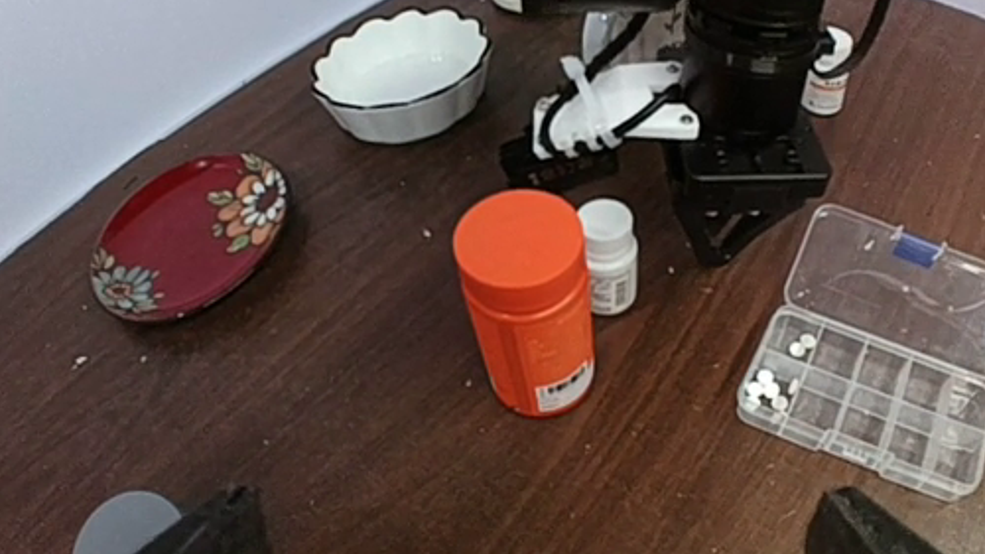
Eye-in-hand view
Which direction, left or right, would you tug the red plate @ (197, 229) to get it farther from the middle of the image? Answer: left
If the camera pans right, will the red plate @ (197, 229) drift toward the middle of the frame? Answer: no
